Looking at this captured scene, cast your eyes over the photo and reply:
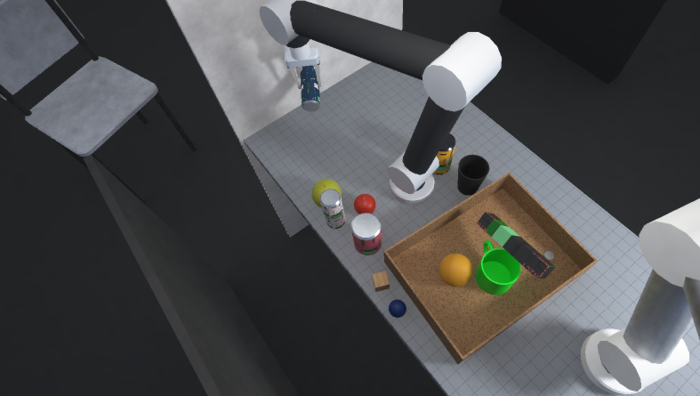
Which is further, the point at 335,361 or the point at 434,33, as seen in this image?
the point at 434,33

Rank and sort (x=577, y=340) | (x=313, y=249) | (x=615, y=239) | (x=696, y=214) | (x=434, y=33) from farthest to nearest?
(x=434, y=33), (x=313, y=249), (x=615, y=239), (x=577, y=340), (x=696, y=214)

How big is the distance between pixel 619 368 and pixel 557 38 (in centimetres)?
207.3

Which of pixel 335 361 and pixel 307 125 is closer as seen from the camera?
pixel 307 125

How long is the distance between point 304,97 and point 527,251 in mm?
706

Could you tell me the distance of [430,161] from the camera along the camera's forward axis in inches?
39.45

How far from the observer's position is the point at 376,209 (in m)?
1.167

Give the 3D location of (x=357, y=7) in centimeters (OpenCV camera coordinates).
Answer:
(2.2, -55.8, 123.6)

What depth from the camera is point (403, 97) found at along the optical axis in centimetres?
135.8

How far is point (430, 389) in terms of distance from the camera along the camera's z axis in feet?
5.254

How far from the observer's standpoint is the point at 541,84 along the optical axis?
2290 millimetres

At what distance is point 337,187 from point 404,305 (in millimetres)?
360

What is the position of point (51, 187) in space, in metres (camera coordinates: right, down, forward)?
(-1.566, -0.055, 2.232)

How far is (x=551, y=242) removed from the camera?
1.073m

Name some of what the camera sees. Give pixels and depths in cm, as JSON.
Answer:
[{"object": "can", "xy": [309, 89], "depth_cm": 118.4}, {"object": "mug", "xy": [496, 270], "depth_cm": 104.5}]

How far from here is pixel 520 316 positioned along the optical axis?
3.022 feet

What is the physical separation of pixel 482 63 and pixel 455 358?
633mm

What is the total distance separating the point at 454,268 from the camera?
981mm
